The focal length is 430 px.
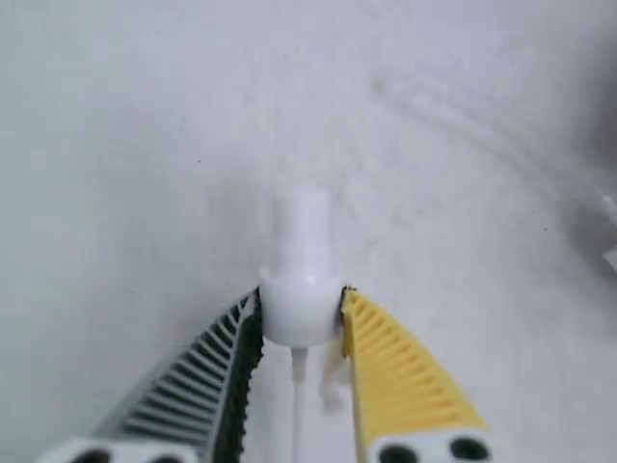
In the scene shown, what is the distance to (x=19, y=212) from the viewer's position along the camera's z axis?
0.216 meters

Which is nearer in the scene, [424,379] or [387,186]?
[424,379]

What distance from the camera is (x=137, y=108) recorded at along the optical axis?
0.709ft

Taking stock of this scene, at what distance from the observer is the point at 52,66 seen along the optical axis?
0.236 metres

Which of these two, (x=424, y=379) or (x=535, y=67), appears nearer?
(x=424, y=379)

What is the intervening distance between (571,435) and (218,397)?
5.02 inches

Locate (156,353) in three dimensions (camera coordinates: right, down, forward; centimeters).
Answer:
(-6.4, 5.0, 18.3)

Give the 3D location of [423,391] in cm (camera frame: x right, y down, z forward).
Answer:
(2.3, 3.2, 9.0)

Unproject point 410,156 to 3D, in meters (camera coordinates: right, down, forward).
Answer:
(0.042, -0.032, 0.181)

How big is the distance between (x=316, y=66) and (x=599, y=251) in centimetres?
13.8

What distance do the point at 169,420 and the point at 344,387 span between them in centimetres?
9.5

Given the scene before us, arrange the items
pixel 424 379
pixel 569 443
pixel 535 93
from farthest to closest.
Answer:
1. pixel 535 93
2. pixel 569 443
3. pixel 424 379

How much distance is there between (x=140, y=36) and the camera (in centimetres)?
22.7

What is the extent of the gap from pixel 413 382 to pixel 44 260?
18.6 centimetres

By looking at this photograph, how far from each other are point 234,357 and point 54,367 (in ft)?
0.443

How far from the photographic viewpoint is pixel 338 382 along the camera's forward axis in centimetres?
16.6

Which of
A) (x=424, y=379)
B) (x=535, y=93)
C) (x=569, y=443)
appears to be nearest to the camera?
(x=424, y=379)

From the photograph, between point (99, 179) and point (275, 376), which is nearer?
point (275, 376)

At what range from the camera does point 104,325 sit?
19.1cm

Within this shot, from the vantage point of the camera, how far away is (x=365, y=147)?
0.611 ft

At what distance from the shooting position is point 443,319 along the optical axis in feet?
0.537

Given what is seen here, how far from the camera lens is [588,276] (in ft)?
0.517
